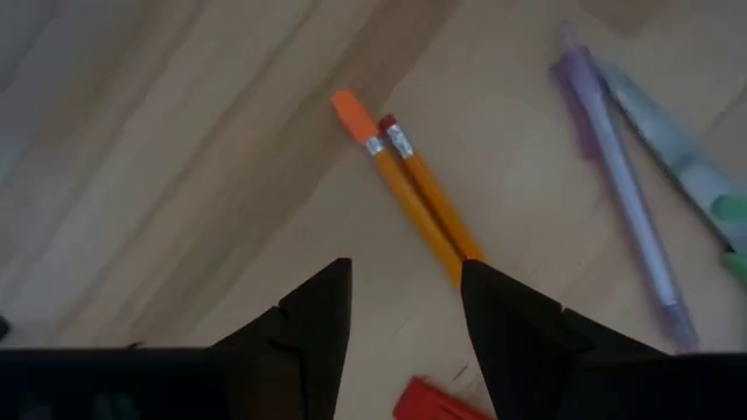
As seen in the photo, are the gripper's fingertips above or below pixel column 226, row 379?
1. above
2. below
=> 1
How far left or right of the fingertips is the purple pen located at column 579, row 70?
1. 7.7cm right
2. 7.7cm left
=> 1
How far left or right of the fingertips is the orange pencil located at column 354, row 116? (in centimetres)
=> 2.0cm left
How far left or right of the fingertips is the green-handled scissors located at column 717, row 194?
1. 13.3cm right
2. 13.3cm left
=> 1
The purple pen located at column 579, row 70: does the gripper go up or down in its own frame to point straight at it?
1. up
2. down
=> 1
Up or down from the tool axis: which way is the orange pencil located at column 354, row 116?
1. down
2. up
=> 2
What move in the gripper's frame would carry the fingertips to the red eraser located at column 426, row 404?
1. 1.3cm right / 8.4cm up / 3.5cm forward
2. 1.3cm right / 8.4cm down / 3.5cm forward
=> 2
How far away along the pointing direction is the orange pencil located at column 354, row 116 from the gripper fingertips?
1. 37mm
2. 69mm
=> 2
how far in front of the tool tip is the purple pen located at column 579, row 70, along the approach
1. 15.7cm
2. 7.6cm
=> 2
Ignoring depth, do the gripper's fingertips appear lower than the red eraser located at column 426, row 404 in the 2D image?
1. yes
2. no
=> 2
